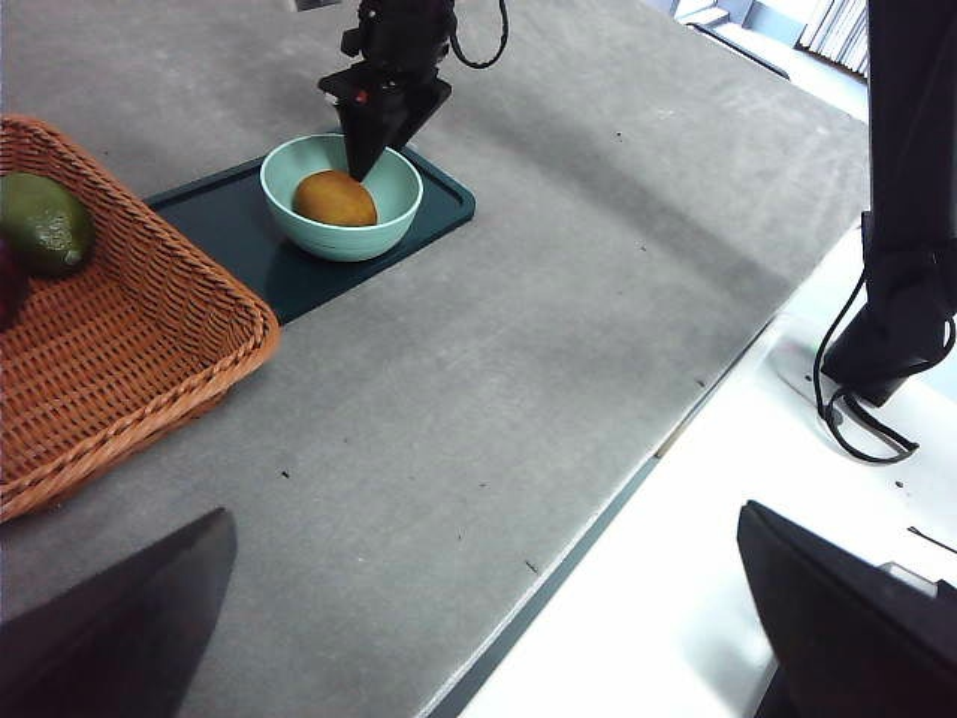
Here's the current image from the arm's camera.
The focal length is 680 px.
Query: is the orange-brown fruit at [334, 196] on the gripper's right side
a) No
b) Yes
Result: a
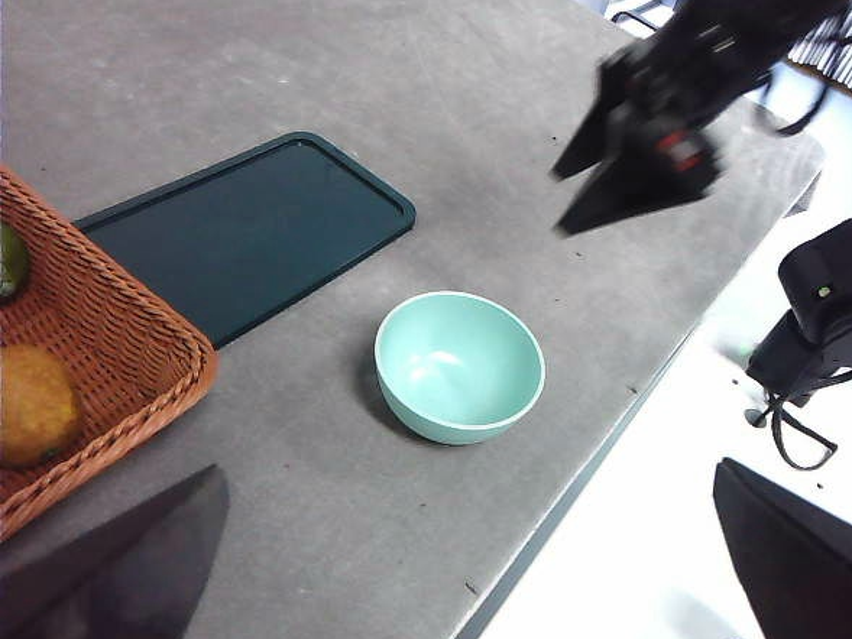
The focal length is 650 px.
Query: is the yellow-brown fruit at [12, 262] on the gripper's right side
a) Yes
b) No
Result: b
